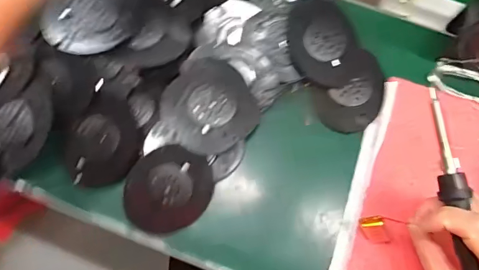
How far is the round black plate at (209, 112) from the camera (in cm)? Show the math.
Edge pixels: (182, 67), (233, 145)
Physical size: about 8.3 cm
Size in pixels = sqrt((233 - 182)^2 + (145 - 67)^2) = 93 px
Focal length: about 410 px
Distance = focal length * physical size / size in pixels = 410 * 8.3 / 93 = 36.6 cm
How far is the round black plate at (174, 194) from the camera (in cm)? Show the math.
Edge pixels: (124, 187), (214, 187)
Physical size: about 7.9 cm
Size in pixels = 214 - 124 = 90 px
Distance = focal length * physical size / size in pixels = 410 * 7.9 / 90 = 36.0 cm
